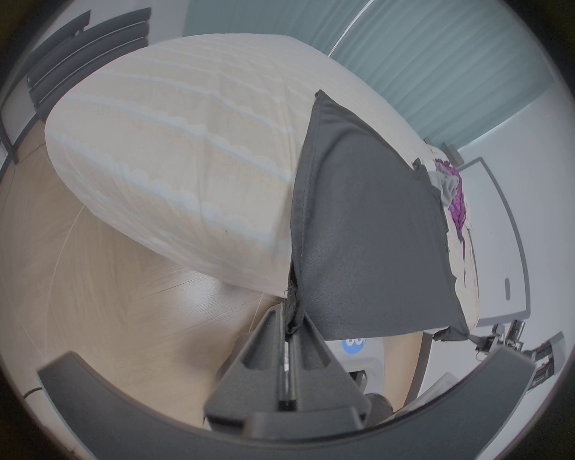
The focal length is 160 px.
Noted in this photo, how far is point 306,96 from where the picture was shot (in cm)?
26.7

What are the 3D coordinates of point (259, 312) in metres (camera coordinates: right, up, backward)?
(-0.096, -0.286, -0.498)

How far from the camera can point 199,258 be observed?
0.698 ft

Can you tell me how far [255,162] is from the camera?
159mm

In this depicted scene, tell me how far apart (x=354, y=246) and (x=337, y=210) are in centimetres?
5.0

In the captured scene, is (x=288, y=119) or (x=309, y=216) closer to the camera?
(x=309, y=216)

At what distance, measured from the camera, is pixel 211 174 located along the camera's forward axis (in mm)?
134

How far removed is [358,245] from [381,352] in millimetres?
430

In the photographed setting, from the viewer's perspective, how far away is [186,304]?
409 millimetres

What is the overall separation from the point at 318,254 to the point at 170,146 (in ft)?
0.62

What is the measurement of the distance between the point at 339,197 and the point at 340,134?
13.6 cm

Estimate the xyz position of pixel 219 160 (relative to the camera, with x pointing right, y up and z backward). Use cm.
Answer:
(-6.8, 6.9, -14.1)

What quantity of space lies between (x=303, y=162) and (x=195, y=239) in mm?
157

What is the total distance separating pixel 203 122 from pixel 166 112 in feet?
0.17

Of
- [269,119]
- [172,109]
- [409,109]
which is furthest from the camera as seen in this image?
[409,109]

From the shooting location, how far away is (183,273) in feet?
1.43

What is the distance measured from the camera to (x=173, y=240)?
18.2 cm

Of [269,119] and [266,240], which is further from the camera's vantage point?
[269,119]

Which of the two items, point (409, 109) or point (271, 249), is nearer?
point (271, 249)

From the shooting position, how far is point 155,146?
11.4 cm

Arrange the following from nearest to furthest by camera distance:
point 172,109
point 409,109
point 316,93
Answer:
point 172,109
point 316,93
point 409,109

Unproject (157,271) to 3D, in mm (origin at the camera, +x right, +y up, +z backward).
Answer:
(-414, -134, -402)

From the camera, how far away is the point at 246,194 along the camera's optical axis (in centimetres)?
14.5
